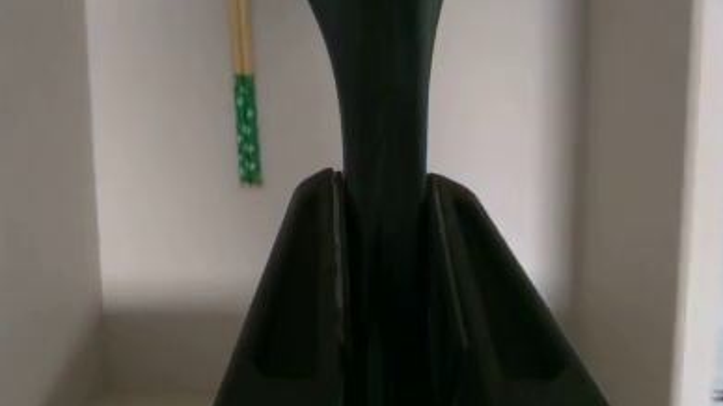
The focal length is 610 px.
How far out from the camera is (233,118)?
1.351ft

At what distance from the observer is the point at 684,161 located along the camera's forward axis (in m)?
0.27

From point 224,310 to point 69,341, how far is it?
3.95 inches

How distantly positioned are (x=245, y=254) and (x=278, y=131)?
0.287 ft

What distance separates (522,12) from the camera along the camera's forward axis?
0.39m

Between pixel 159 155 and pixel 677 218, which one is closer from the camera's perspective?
pixel 677 218

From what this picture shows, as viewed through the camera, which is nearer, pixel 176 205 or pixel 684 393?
pixel 684 393

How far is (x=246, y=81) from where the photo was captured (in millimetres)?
402

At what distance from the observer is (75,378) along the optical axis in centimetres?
37.1

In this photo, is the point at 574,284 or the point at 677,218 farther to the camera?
the point at 574,284

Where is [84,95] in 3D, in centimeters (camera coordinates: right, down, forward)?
(-18.1, -7.0, 38.9)

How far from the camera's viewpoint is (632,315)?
325 mm

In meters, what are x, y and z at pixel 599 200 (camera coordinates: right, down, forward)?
(0.144, -0.002, 0.376)

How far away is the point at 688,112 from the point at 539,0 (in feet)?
0.51

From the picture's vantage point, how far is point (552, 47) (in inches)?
15.48

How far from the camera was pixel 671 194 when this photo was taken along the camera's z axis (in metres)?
0.28

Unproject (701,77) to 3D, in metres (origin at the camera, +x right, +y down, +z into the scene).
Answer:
(0.143, -0.053, 0.260)

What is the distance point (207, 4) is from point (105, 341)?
0.24 meters

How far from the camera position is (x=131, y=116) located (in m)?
0.40

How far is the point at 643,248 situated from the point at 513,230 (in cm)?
10.5

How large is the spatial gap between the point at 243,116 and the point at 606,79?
0.745ft
